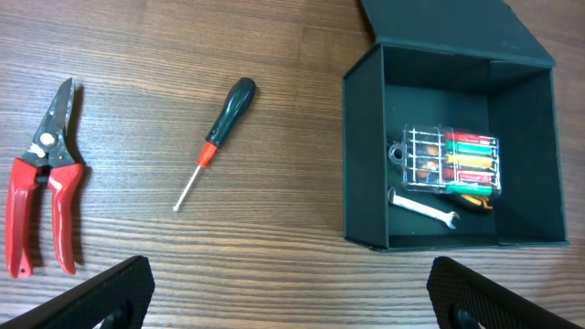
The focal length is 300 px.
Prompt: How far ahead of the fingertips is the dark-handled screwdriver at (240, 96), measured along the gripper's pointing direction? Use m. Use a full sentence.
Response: For the fingertips to be even with the dark-handled screwdriver at (240, 96), the arm must advance 0.216 m.

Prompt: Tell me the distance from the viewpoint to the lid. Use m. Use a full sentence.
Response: The image puts the lid at a depth of 0.301 m.

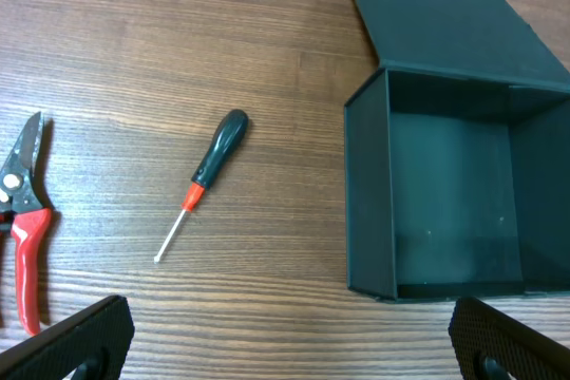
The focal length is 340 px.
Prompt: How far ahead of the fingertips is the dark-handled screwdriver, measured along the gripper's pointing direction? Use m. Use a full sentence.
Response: For the fingertips to be even with the dark-handled screwdriver, the arm must advance 0.216 m.

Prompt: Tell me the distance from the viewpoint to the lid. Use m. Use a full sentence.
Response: The image puts the lid at a depth of 0.317 m.

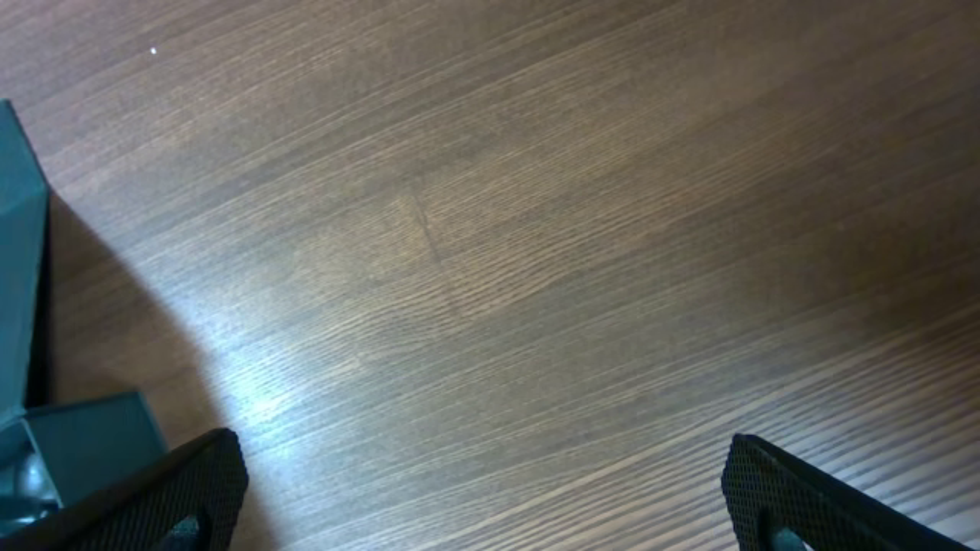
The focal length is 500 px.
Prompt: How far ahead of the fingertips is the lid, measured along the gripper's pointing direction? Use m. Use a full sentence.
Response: For the fingertips to be even with the lid, the arm must advance 0.247 m.

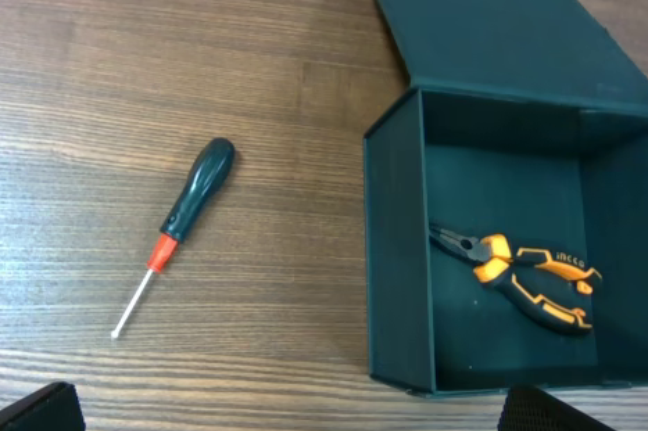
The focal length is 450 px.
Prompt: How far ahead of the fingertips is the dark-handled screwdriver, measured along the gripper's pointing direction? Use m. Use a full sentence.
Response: For the fingertips to be even with the dark-handled screwdriver, the arm must advance 0.215 m.

